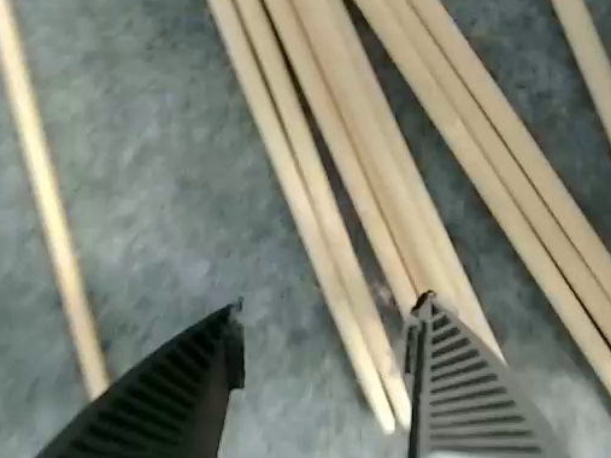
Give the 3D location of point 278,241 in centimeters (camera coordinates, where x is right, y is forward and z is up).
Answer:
(-0.7, 14.4, -0.3)

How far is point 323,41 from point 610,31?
0.211 feet

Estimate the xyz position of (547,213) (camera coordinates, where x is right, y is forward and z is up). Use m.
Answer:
(0.058, 0.134, 0.004)

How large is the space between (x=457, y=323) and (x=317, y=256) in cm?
4.1

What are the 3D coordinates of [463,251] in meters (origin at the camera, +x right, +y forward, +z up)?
(0.040, 0.140, -0.006)

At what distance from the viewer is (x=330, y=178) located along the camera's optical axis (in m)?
0.141

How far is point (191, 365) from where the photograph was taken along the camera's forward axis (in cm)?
10.7

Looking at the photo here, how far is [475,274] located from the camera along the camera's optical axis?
140 millimetres

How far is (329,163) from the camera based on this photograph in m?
0.140

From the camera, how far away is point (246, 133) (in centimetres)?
13.9

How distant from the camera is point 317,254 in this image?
0.464ft

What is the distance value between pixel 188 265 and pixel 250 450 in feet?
0.183

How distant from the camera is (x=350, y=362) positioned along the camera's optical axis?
0.148 m

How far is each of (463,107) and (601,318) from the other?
6.1 cm

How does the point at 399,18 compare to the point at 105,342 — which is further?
the point at 105,342

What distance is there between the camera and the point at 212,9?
0.441 feet

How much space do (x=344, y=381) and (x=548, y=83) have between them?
0.295 ft

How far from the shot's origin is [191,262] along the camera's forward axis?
146 millimetres

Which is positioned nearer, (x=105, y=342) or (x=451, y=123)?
(x=451, y=123)

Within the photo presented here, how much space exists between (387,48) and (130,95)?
0.217 feet
